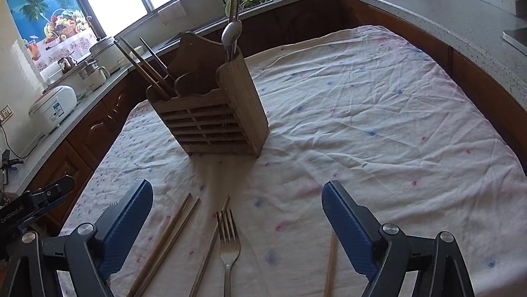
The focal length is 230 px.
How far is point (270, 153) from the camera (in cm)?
32.0
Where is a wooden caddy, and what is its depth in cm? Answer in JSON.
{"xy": [215, 113], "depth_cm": 30.0}
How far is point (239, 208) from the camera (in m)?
0.263
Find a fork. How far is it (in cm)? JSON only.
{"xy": [227, 229], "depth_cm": 24.3}
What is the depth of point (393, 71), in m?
0.333
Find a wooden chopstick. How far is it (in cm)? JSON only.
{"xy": [192, 296], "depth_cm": 18.3}
